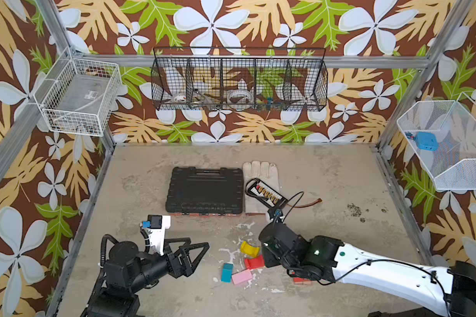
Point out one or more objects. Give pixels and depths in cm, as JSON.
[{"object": "pink block", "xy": [243, 276], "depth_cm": 86.7}, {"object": "black charging board", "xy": [276, 201], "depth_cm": 101.3}, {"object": "black wire basket", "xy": [189, 78], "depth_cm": 98.0}, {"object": "black red tool case", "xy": [190, 191], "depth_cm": 101.2}, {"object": "teal block", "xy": [226, 276], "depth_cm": 86.9}, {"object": "beige work glove", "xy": [268, 172], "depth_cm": 111.4}]
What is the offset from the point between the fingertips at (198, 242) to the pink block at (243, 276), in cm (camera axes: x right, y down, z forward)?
12.1, 14.1, 15.0
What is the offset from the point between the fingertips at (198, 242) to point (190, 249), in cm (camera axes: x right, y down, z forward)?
-0.9, -0.3, -8.2
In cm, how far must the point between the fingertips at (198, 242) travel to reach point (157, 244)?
11.1
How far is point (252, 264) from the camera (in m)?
0.88
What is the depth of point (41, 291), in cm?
80.6
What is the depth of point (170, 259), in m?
0.62
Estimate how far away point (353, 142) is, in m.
1.27
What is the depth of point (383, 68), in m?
0.99
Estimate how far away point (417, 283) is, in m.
0.46
